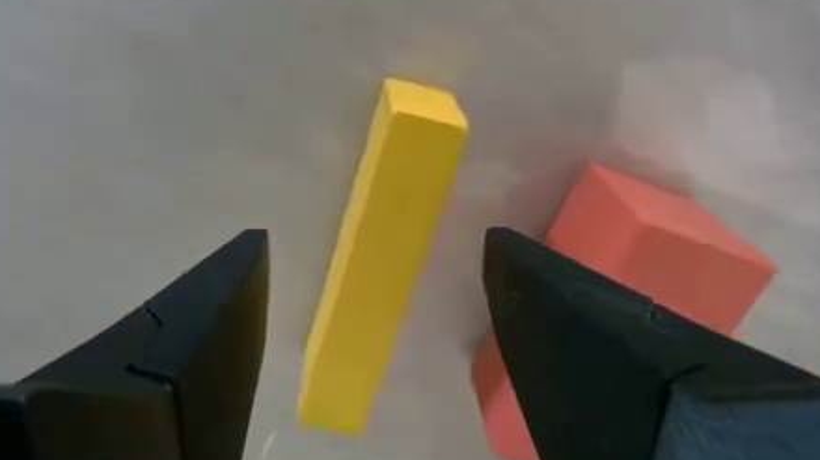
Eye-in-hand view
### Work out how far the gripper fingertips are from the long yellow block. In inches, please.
0.2 inches

